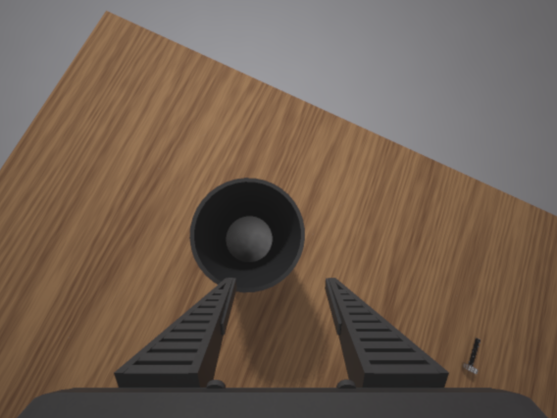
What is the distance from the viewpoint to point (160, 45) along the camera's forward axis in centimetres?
30.2

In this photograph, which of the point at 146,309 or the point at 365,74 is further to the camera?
the point at 365,74

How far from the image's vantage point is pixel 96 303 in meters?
0.25

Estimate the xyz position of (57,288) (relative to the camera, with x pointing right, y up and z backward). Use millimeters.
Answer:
(-223, -81, -247)

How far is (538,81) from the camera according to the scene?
151.0 cm

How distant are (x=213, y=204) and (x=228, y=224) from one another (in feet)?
0.25

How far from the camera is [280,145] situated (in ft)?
0.98

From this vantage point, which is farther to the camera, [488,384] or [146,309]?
[488,384]

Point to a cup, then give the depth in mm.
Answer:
[247, 234], 274 mm

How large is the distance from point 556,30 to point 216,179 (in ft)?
8.30

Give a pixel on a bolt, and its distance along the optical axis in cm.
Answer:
(473, 357), 27.6 cm

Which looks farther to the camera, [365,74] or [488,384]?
[365,74]

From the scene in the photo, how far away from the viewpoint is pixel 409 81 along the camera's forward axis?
55.13 inches

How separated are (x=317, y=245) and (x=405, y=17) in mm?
1814

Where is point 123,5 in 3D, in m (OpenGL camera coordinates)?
(-0.797, 1.041, -1.271)

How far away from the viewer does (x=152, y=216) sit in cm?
26.9

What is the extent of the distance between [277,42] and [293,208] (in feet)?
4.82

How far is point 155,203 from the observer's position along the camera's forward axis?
0.891 feet

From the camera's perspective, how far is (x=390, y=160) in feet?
1.03
